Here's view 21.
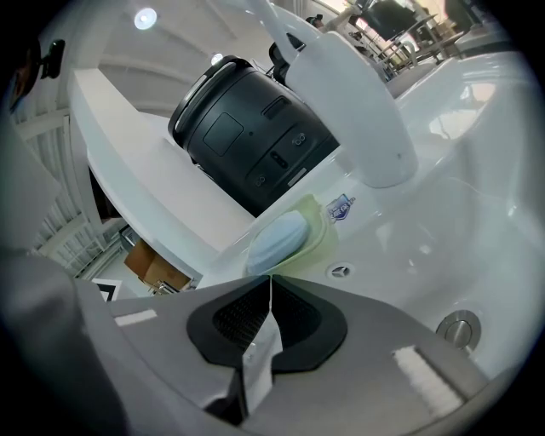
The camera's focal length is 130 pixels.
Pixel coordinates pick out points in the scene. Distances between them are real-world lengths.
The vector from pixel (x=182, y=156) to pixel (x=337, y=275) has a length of 62.7 centimetres.
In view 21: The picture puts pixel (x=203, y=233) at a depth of 33.4 centimetres.
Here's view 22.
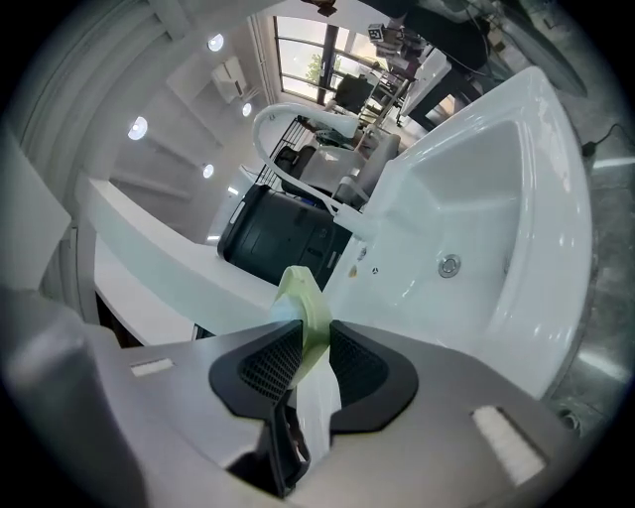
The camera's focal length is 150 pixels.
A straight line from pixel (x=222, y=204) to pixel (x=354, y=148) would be 526.3 centimetres long.
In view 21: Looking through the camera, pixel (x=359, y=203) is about 10.0 centimetres away.
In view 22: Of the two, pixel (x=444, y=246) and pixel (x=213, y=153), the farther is pixel (x=213, y=153).
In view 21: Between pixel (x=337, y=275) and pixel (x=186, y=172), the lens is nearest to pixel (x=337, y=275).
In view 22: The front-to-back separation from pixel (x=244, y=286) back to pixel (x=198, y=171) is 377.1 centimetres.
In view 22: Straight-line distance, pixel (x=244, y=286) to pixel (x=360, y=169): 116.1 centimetres.
